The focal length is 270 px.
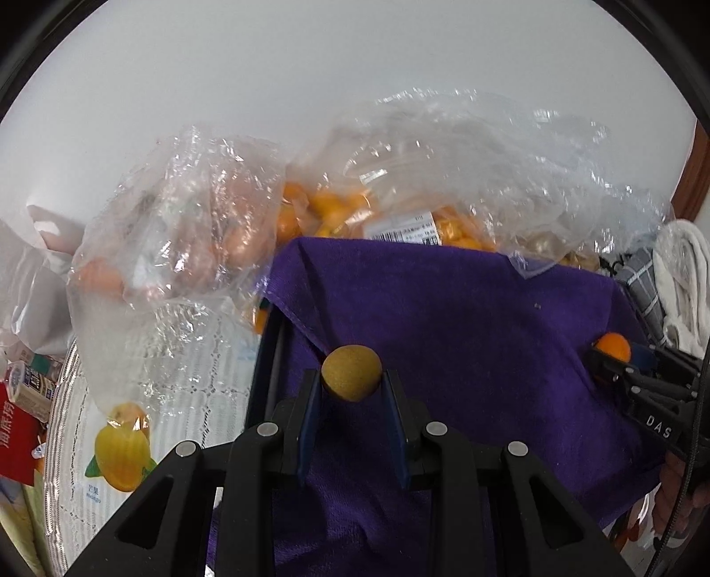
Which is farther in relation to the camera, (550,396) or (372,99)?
(372,99)

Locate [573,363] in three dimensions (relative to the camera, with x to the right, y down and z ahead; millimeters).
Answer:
(179, 44, 162)

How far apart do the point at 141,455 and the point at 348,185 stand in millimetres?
238

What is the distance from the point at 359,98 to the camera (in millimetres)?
189

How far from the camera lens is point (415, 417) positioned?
0.083m

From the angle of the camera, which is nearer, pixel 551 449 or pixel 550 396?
pixel 551 449

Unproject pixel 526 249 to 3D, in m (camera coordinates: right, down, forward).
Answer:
(0.149, -0.050, 0.193)

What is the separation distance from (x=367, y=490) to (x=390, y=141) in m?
0.248

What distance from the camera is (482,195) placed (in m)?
0.200

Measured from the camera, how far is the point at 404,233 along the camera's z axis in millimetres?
198

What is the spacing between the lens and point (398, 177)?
20.0 cm

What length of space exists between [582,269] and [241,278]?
0.288 metres

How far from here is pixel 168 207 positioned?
0.505 ft

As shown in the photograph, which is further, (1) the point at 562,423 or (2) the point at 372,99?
(2) the point at 372,99

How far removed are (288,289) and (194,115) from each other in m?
0.208

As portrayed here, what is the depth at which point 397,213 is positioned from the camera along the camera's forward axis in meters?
0.200

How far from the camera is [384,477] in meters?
0.121
